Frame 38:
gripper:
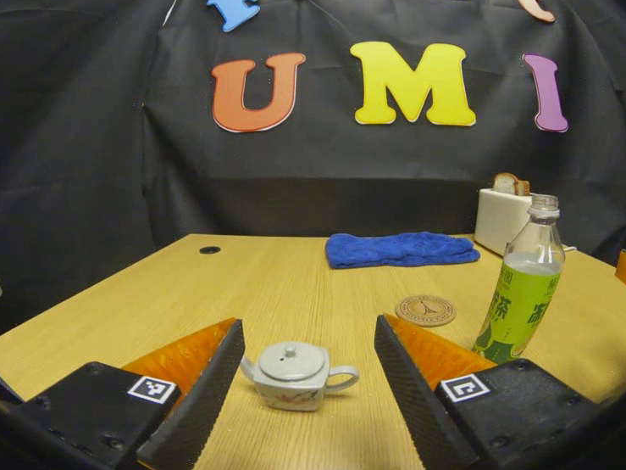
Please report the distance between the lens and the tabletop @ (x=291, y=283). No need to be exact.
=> It's about 468 mm away.
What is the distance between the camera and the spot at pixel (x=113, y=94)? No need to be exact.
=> Depth: 618 mm.
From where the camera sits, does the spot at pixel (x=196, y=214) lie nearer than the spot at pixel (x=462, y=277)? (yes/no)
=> No.
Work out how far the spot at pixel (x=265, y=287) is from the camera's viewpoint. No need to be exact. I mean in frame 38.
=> It's roughly 453 mm from the lens.
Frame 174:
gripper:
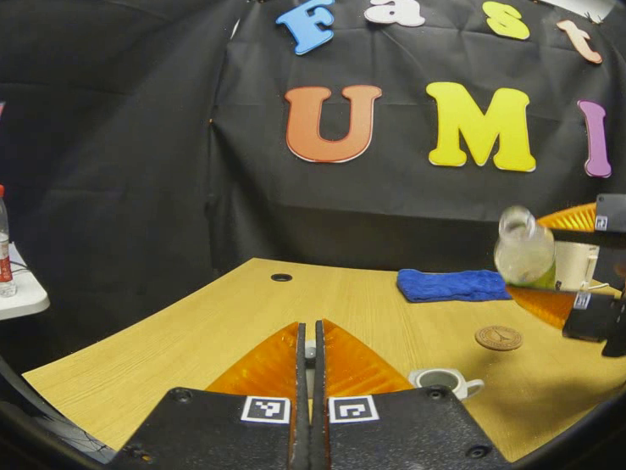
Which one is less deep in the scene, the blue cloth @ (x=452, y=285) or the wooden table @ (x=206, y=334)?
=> The closer one is the wooden table.
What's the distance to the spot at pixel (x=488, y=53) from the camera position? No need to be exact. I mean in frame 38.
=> 514 mm from the camera.
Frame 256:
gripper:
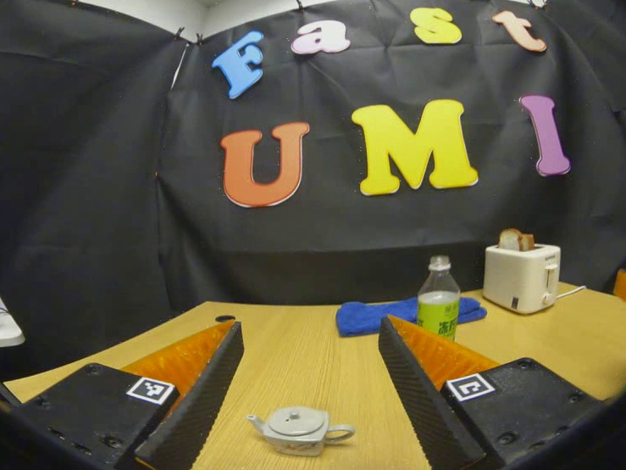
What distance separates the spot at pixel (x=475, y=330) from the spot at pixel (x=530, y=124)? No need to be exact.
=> Approximately 704 mm.
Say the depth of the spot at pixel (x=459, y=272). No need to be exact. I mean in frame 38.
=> That's 464 mm.
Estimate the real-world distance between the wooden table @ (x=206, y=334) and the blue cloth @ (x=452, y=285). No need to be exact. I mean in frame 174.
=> About 535 mm apart.
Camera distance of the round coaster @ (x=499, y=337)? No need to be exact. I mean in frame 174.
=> Its depth is about 342 mm.
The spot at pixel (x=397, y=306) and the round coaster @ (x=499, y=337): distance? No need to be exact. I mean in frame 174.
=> My estimate is 228 mm.
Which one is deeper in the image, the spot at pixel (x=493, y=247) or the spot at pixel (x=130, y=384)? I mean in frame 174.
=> Looks like the spot at pixel (x=493, y=247).
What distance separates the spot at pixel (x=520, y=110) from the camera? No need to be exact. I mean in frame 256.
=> Depth: 582 mm.
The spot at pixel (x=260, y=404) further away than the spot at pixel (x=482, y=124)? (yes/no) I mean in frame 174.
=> No.
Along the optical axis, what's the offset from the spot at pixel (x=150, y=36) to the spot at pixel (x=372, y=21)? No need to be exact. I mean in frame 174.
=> About 156 mm further away.
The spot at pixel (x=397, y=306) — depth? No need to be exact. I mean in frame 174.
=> The spot at pixel (x=397, y=306) sits about 523 mm away.
